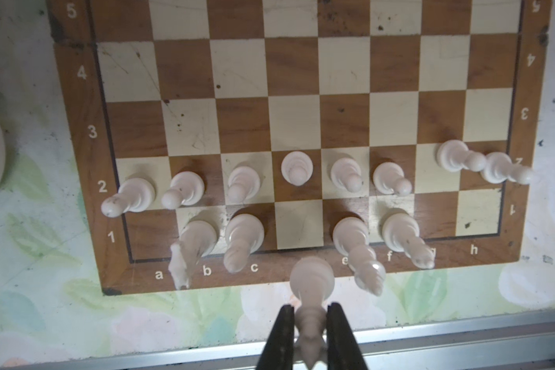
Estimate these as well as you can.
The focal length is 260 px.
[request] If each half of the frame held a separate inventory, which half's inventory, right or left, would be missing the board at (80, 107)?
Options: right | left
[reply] right
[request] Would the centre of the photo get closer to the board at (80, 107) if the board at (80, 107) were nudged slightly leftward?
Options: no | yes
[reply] no
